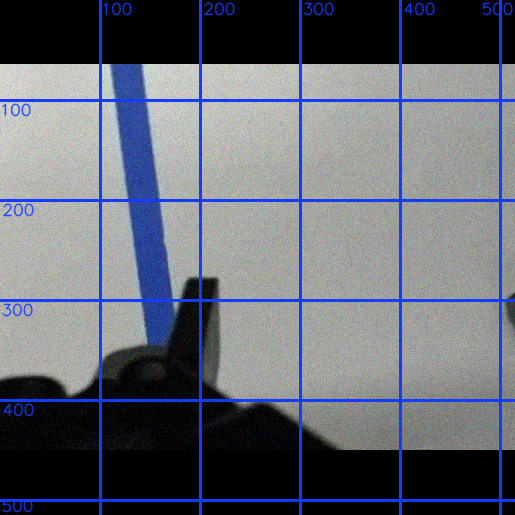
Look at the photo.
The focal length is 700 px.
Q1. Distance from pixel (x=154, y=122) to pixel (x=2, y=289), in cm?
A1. Around 17.1 centimeters

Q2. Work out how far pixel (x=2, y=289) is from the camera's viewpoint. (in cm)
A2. Around 53.2 centimeters

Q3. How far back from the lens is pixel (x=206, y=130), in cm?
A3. Around 51.1 centimeters

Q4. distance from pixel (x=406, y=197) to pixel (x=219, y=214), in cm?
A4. Around 13.8 centimeters

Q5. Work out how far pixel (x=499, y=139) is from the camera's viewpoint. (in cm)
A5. Around 50.0 centimeters

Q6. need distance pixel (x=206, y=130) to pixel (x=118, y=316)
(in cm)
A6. Around 15.4 centimeters

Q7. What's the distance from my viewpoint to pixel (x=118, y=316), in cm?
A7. Around 52.9 centimeters

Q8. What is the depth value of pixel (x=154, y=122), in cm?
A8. Around 51.3 centimeters

